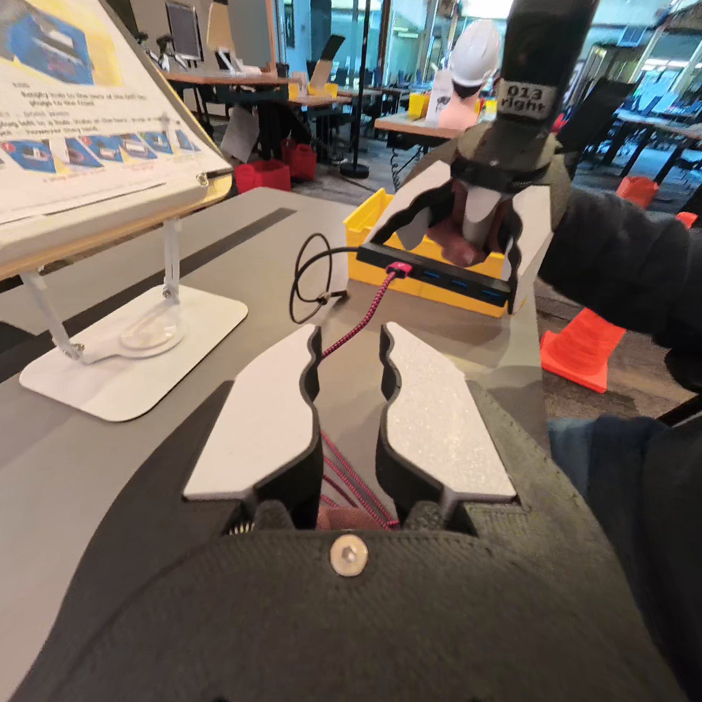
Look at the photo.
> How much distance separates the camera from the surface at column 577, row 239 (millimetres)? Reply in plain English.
Around 295mm.
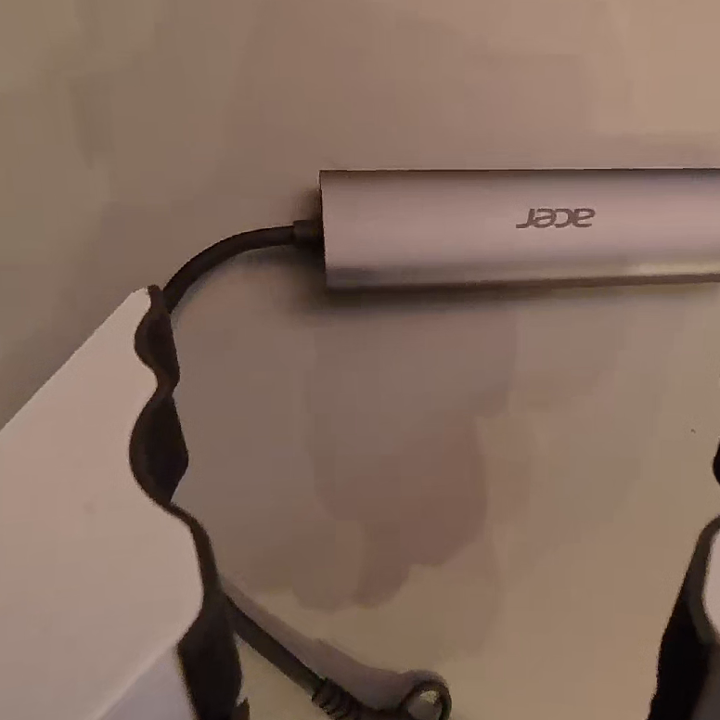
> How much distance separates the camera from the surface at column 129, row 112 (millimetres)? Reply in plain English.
Around 183mm.
